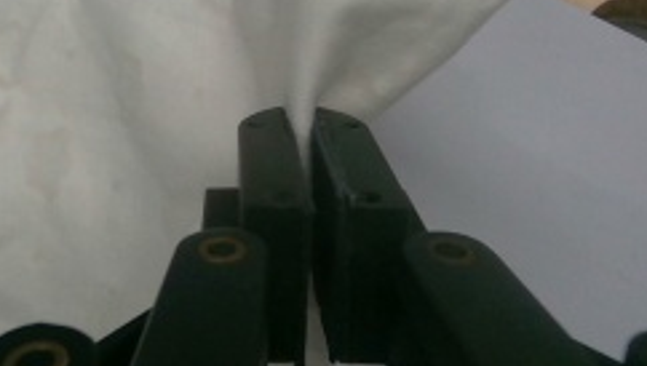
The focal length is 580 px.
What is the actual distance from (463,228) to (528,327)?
0.098 meters

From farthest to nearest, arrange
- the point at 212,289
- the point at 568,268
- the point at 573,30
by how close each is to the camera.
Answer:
the point at 573,30
the point at 568,268
the point at 212,289

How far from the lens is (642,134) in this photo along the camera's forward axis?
0.173m

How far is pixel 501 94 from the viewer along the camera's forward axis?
0.570ft

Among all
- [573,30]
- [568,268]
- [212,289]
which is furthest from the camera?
[573,30]

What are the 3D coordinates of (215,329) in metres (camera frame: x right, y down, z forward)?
(-0.011, 0.015, 0.060)

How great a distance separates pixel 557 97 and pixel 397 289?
0.389 ft

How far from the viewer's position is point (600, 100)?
175mm

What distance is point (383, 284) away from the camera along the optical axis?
8.0 cm

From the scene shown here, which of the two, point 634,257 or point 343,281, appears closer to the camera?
point 343,281

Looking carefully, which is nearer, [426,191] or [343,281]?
[343,281]

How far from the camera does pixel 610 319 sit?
0.156 metres

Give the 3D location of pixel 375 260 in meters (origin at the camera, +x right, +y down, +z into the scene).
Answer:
(0.006, 0.010, 0.079)

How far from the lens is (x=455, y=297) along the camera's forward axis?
6.8 cm

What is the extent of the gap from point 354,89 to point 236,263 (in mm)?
42

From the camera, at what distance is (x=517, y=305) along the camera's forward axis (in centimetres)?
6.7

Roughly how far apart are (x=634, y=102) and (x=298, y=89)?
122 mm

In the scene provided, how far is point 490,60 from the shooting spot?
177 millimetres

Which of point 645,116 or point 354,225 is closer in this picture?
point 354,225

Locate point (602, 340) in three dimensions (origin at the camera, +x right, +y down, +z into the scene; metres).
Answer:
(0.066, 0.038, 0.154)

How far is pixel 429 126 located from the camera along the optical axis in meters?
0.169

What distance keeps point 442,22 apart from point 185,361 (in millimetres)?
69
